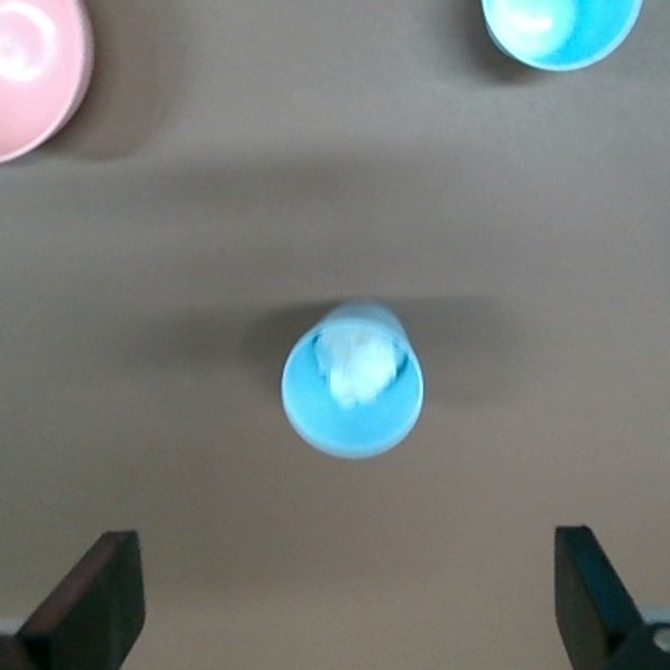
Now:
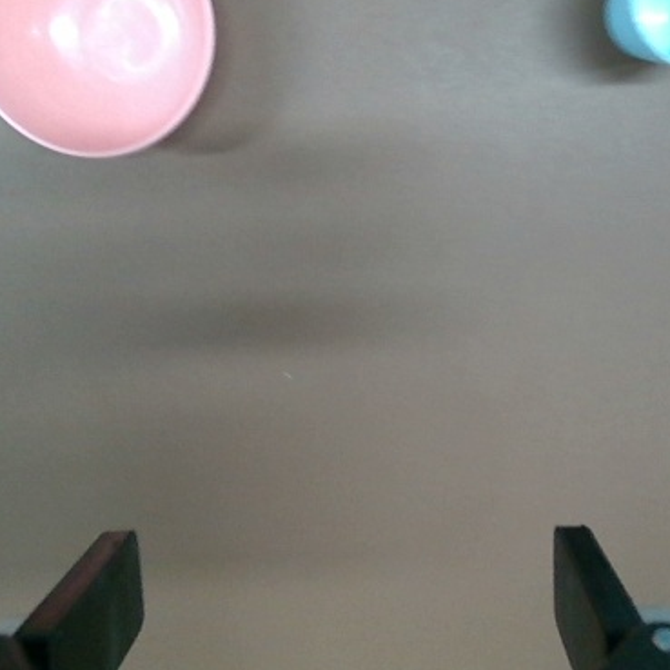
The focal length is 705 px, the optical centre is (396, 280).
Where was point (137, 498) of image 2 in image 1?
[44, 505]
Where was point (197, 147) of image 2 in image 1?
[89, 155]
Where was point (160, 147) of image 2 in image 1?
[51, 155]
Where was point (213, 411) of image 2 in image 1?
[116, 417]
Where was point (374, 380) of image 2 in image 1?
[274, 384]
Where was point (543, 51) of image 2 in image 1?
[425, 55]
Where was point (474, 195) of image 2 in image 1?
[363, 198]
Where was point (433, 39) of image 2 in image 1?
[315, 45]
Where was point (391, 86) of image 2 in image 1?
[276, 92]
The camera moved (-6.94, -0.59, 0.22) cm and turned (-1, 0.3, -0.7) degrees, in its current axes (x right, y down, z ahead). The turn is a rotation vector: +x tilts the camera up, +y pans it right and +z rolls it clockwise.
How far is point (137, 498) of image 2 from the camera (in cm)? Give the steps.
Same point in image 1: (44, 505)
Lens distortion: small
Without the rotation = (44, 505) rotated by (1, -0.3, 0.7) degrees = (39, 488)
Parallax in x = 39 − 137 = -98 px
Pixels from centre = 39 − 396 = -357 px
Depth = (focal length × move right − pixels from centre × move ahead) / parallax = (705 × (-6.94) − (-357) × 0.22) / (-98) = (-4892.7 − (-78.54)) / (-98) = -4814.16 / (-98) = 49.1 cm
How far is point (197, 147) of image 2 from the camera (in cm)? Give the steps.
Same point in image 1: (89, 155)
Lens distortion: small
Without the rotation = (89, 155) rotated by (1, -0.3, 0.7) degrees = (85, 138)
Parallax in x = 85 − 197 = -112 px
Pixels from centre = 85 − 396 = -311 px
Depth = (focal length × move right − pixels from centre × move ahead) / parallax = (705 × (-6.94) − (-311) × 0.22) / (-112) = (-4892.7 − (-68.42)) / (-112) = -4824.28 / (-112) = 43.1 cm
